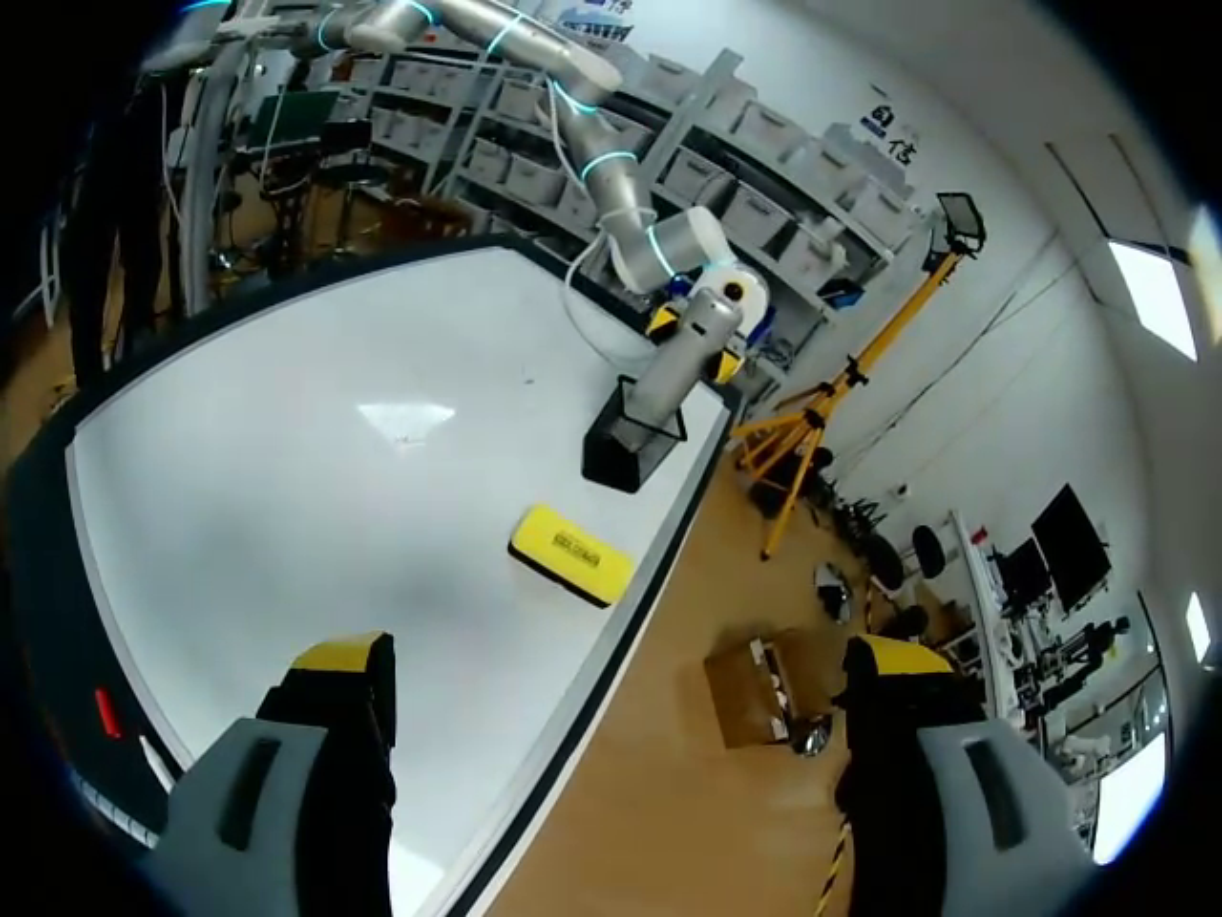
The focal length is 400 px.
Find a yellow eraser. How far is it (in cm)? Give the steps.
Location: (596, 572)
Endpoints: (519, 525), (625, 590)
Span in pixels = √((625 - 519)² + (590 - 525)²) = 124 px
True span ≈ 11.1 cm
Depth = focal length · true span / span in pixels = 400 · 11.1 / 124 = 35.8 cm
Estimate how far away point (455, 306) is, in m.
0.531
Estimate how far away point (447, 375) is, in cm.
44.1
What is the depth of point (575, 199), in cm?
179.0
